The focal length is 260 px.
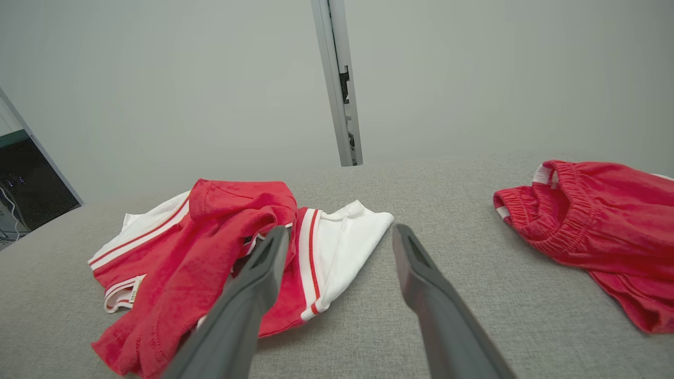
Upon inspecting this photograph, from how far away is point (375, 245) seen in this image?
0.798 ft

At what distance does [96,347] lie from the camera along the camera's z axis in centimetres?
19.4

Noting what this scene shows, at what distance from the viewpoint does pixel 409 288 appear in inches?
3.32

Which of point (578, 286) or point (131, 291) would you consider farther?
point (131, 291)

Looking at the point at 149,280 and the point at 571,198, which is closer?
the point at 571,198

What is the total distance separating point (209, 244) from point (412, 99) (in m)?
0.62

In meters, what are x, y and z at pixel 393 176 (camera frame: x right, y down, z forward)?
(0.085, -0.050, 0.388)

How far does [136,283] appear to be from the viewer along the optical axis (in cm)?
24.4

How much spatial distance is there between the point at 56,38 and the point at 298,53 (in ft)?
2.10

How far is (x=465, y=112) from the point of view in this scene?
653 millimetres

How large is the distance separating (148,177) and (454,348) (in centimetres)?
100.9

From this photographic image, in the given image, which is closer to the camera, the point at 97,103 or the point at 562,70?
the point at 562,70

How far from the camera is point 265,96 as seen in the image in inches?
26.33

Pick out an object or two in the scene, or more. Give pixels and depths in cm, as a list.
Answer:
- garment [339, 239]: 25.0 cm

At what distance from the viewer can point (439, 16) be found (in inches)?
21.70

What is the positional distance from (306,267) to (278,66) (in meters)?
0.58

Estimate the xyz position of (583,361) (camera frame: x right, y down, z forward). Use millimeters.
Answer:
(149, 92, 148)

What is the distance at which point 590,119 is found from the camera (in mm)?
624
